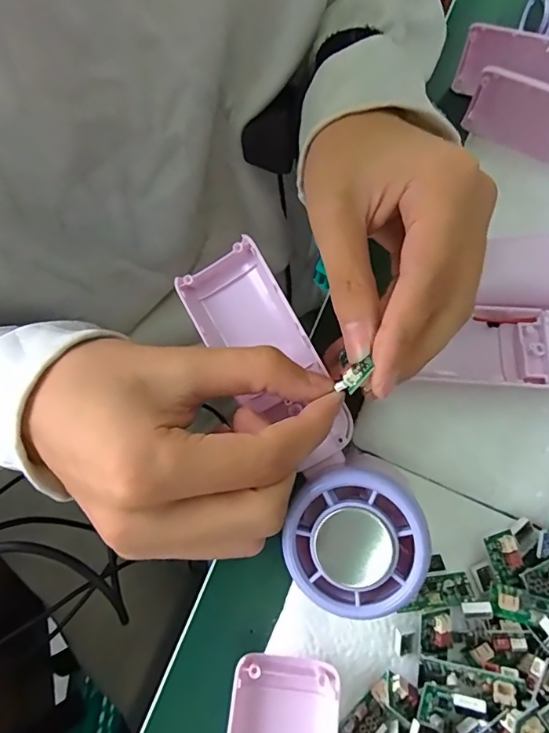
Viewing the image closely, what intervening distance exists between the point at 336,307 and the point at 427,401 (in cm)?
8.8

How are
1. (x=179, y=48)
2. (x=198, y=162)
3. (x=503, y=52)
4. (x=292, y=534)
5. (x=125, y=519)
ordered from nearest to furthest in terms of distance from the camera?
1. (x=125, y=519)
2. (x=292, y=534)
3. (x=179, y=48)
4. (x=198, y=162)
5. (x=503, y=52)

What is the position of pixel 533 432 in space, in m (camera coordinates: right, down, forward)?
(0.139, 0.035, 0.255)

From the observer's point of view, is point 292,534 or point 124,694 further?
point 124,694

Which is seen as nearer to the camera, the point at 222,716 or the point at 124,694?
the point at 222,716

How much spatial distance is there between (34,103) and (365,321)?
0.539 feet

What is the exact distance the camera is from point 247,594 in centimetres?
23.9

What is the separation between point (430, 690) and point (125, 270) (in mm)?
279

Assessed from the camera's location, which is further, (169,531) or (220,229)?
(220,229)

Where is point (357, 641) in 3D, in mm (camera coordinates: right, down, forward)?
(39, 128, 222)

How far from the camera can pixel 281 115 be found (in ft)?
0.873

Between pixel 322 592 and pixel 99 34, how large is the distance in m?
0.241

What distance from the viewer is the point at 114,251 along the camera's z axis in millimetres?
295

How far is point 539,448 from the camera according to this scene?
0.254 m

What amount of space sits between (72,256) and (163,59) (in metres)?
0.120

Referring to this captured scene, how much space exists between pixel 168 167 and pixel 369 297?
0.474ft

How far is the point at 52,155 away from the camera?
0.738 feet

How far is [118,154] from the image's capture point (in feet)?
0.796

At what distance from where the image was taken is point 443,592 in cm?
22.5

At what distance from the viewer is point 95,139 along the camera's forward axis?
0.752ft

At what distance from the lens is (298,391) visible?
0.191 m

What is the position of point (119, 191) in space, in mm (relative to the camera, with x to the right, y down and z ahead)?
(-85, -97, 263)

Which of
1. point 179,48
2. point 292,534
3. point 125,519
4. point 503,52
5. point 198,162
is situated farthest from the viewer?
point 503,52
